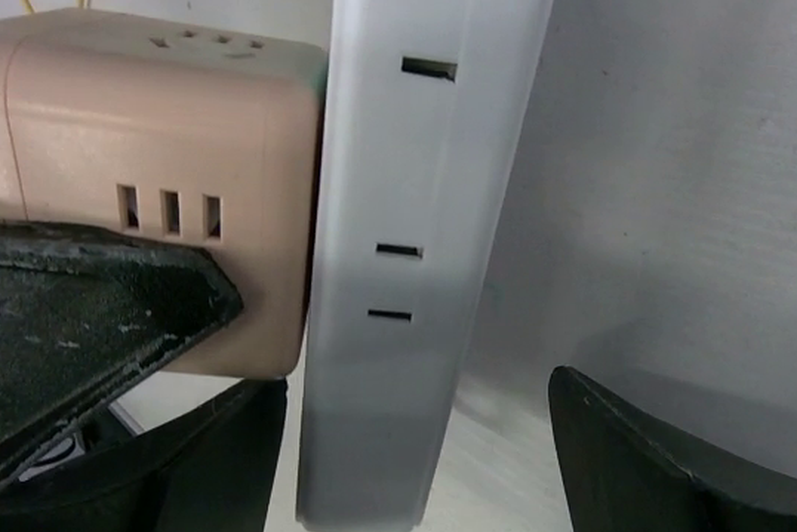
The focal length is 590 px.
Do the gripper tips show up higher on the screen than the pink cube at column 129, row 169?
no
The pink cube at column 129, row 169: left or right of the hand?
left
